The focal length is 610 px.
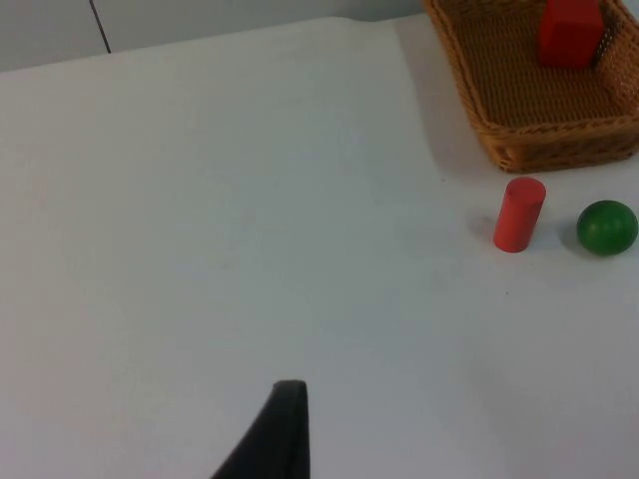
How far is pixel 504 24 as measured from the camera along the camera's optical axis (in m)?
0.716

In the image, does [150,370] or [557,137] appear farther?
[557,137]

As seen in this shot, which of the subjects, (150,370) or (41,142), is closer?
(150,370)

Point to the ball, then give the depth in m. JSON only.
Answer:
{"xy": [606, 226], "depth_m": 0.483}

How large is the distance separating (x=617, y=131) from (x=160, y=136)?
1.400ft

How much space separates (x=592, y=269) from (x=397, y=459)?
8.87 inches

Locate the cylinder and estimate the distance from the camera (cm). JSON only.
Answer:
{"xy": [518, 214], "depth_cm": 47.3}

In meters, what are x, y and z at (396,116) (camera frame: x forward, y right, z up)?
(0.627, 0.075, 0.137)

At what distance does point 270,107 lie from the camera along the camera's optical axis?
64.5cm

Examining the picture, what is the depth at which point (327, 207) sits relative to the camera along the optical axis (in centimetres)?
55.0

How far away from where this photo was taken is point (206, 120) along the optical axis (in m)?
0.635

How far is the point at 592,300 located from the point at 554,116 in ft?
0.713

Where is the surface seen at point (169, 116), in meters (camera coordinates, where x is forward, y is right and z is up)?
(0.642, -0.161, 0.140)

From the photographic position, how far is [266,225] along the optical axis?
1.768 ft

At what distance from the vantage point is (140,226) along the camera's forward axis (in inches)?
21.43

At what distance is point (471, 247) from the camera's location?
0.513 meters

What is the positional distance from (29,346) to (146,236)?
0.129 m

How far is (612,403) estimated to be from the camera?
421 millimetres

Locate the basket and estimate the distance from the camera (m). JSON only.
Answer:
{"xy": [559, 140], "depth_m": 0.534}

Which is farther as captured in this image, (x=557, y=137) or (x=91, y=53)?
(x=91, y=53)
